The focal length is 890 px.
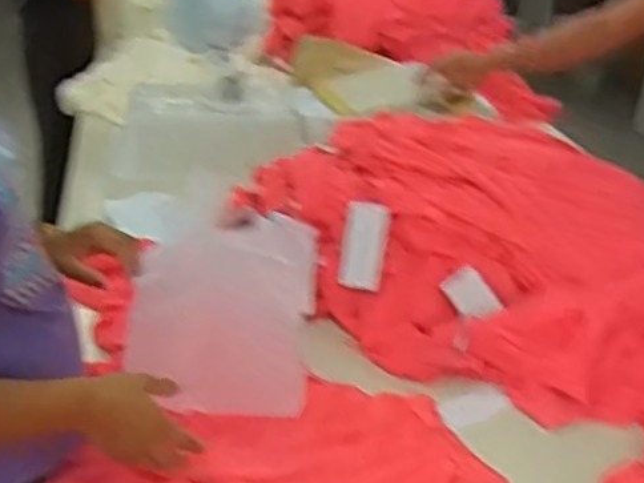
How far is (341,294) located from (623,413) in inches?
15.59

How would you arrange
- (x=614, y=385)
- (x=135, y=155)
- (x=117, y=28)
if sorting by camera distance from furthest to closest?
(x=117, y=28) → (x=135, y=155) → (x=614, y=385)

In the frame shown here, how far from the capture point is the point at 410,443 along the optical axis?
3.380ft

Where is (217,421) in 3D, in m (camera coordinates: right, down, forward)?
(-0.121, 0.208, 1.007)

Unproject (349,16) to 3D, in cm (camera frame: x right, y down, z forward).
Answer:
(5.6, -50.1, 206.5)

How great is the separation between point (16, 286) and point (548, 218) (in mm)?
773

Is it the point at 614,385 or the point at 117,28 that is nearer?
the point at 614,385

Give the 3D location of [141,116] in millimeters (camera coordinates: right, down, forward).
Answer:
(-378, -260, 1854)

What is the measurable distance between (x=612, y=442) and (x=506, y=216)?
34.3 centimetres

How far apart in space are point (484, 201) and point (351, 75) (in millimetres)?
673

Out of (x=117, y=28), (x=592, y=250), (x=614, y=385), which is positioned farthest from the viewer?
(x=117, y=28)

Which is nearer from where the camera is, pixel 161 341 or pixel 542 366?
pixel 161 341

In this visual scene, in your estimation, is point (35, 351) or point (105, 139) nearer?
point (35, 351)

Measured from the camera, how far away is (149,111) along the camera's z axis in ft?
6.059

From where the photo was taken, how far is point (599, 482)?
1.022 meters

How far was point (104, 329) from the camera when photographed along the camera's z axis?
3.855ft

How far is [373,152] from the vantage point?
1315 mm

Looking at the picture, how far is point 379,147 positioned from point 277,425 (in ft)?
1.550

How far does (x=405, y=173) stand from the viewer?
50.45 inches

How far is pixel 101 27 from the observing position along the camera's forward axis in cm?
249.6

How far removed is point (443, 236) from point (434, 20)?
1.027m

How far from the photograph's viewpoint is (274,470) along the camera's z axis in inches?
38.06

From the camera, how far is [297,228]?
1.034 m
